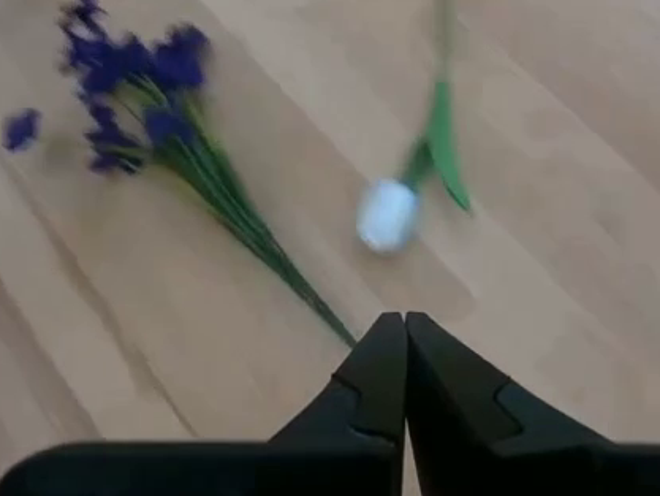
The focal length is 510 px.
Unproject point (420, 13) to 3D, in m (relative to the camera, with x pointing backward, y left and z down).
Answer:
(-0.378, -0.068, -0.175)

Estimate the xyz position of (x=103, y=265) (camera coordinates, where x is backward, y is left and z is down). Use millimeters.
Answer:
(-354, 152, 12)

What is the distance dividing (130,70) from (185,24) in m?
0.056

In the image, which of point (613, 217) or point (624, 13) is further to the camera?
point (624, 13)

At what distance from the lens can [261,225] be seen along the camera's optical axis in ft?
1.142

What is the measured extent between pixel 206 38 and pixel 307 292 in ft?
0.691

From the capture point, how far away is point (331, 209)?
34.7cm

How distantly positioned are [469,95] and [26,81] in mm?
333

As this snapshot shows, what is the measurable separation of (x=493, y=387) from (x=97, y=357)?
32.2 cm

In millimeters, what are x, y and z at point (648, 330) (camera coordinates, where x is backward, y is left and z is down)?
(-305, -197, 51)

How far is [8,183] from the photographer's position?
37.8 centimetres

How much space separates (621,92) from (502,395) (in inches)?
14.00

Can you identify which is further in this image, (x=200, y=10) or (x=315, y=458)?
(x=200, y=10)

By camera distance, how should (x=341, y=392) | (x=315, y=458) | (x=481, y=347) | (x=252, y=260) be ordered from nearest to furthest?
(x=315, y=458) → (x=341, y=392) → (x=481, y=347) → (x=252, y=260)

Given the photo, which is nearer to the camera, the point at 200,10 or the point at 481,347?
the point at 481,347

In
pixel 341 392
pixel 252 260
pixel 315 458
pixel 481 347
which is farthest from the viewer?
pixel 252 260

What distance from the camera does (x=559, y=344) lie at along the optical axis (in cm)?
30.9

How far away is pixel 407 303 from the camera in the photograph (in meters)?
0.326

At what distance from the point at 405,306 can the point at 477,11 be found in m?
0.227

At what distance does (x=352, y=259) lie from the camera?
13.26 inches

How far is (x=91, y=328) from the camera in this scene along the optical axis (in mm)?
344

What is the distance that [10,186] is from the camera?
37.7 centimetres

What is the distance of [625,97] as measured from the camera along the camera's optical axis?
34.5 centimetres
